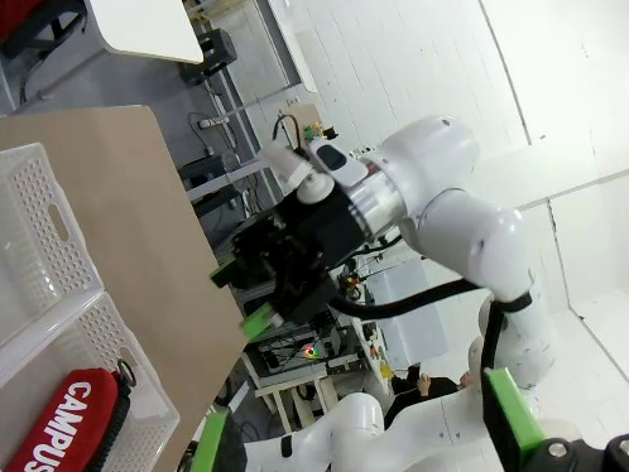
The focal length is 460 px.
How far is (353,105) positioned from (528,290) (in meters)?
3.608

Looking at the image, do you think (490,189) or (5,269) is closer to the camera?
(5,269)

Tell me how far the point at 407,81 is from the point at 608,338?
280.7 cm

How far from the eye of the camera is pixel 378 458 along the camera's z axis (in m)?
0.777

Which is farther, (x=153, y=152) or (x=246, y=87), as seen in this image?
(x=246, y=87)

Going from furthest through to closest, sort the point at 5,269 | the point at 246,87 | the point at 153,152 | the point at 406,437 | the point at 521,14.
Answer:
the point at 246,87, the point at 521,14, the point at 153,152, the point at 406,437, the point at 5,269

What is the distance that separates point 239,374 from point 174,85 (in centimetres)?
214.4

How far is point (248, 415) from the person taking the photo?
2631mm

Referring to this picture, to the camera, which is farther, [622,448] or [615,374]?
[615,374]

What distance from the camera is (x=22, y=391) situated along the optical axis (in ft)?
1.434

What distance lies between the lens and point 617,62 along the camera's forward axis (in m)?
3.224

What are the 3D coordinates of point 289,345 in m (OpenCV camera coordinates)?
(-0.164, 0.701, 2.902)

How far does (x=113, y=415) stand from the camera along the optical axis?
1.483 ft

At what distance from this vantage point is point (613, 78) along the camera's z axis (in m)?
3.283

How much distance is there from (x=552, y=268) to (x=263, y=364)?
2806 mm

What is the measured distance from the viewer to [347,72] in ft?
12.515

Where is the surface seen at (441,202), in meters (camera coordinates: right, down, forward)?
(0.144, -0.039, 0.510)

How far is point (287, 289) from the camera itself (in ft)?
1.479

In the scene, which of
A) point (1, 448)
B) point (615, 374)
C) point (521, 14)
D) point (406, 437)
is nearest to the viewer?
point (1, 448)

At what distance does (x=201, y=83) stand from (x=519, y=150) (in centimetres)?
281.7

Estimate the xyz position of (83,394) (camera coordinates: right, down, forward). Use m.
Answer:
(-0.281, 0.184, 0.482)

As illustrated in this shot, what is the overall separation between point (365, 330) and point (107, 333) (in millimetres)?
2207

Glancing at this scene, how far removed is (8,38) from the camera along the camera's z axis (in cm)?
145.0
